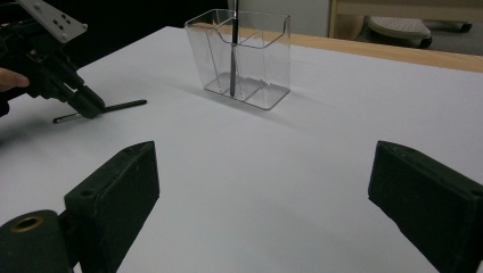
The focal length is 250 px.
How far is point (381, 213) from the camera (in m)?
0.202
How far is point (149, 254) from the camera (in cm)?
20.4
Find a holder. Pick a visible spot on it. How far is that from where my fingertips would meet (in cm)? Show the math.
Where the fingertips would meet: at (260, 150), depth ~ 11.2 cm
Holder: at (273, 63), depth ~ 29.2 cm
Forward = object depth - fingertip depth = 29.2 - 11.2 = 18.0 cm
Right of the fingertips ~ 3.0 cm
Down from the fingertips ~ -9.3 cm
Distance = sqrt(forward**2 + right**2 + down**2) = sqrt(18.0**2 + 3.0**2 + (-9.3)**2) = 20.5 cm
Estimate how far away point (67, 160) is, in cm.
30.9
